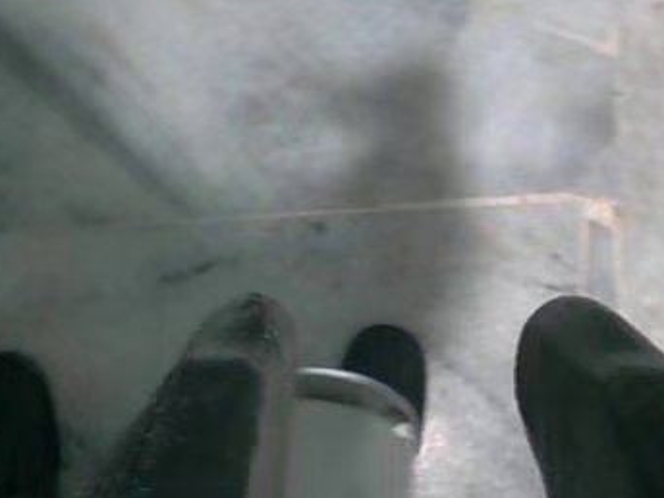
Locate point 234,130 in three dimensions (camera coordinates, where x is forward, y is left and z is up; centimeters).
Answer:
(64.8, 8.0, 9.6)

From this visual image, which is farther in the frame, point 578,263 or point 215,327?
point 578,263

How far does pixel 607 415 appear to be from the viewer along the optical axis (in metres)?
0.07

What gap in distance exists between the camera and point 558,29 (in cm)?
63.3

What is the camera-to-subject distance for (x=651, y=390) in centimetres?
7.0

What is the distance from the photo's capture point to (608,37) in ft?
2.07

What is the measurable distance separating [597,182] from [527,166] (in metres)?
0.06

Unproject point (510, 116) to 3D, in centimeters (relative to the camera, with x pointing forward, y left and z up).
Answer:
(63.1, -14.2, 10.5)

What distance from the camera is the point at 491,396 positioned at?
617 millimetres

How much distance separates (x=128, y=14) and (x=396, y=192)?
0.881ft

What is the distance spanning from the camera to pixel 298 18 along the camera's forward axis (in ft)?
2.13

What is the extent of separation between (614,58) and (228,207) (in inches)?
13.06

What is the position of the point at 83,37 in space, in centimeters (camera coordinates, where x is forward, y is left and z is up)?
(66.5, 20.7, 17.5)

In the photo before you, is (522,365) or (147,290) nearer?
(522,365)

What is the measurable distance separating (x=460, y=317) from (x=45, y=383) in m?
0.34

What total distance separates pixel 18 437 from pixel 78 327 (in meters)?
0.10

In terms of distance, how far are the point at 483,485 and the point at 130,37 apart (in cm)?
46.6

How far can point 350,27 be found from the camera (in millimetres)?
646

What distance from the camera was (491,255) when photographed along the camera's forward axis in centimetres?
62.5

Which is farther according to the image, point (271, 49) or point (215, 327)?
point (271, 49)

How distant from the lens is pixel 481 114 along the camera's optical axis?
63.3 cm
